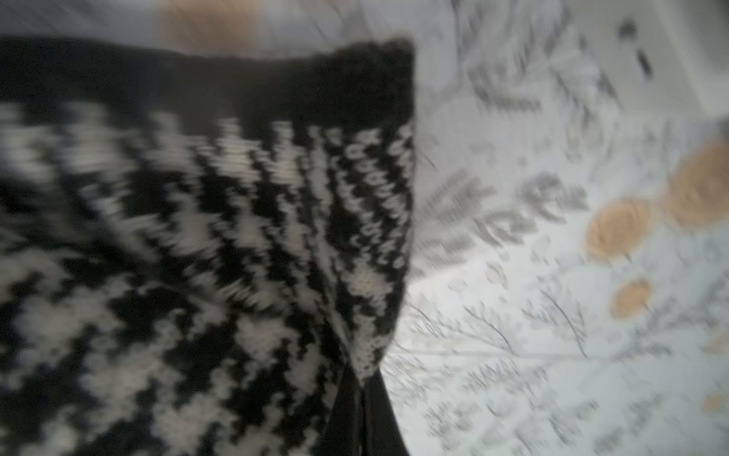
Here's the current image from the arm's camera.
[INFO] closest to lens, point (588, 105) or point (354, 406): point (354, 406)
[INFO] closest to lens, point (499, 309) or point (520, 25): point (520, 25)
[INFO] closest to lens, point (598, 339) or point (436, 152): point (436, 152)
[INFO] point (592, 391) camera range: 6 in
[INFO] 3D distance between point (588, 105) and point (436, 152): 2 in
